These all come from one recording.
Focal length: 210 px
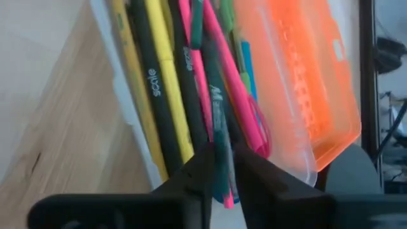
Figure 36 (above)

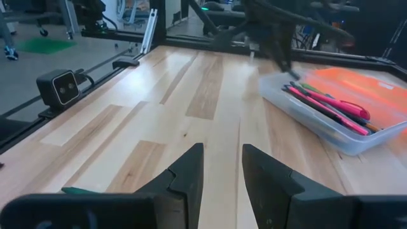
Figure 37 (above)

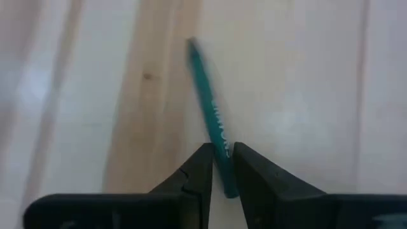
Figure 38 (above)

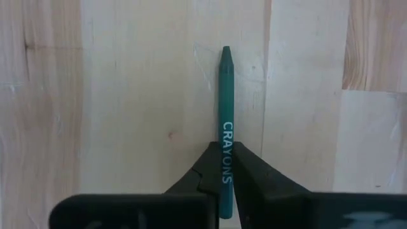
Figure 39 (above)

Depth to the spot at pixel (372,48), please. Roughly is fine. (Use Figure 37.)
331 centimeters

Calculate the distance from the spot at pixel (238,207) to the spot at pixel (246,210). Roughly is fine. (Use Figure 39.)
1 centimeter

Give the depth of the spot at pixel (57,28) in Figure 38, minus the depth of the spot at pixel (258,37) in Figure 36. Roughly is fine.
-6 centimeters

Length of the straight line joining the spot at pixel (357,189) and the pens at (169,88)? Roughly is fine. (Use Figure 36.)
26 centimeters

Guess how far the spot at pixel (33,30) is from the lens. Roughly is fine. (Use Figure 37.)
386 centimeters

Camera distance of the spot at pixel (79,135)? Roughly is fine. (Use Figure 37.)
28 centimeters

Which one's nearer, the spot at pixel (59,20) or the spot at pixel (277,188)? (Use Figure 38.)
the spot at pixel (277,188)

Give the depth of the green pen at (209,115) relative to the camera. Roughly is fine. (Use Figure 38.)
11 centimeters

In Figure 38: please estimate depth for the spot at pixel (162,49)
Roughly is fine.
12 centimeters

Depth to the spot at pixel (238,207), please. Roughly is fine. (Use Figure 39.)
8 centimeters

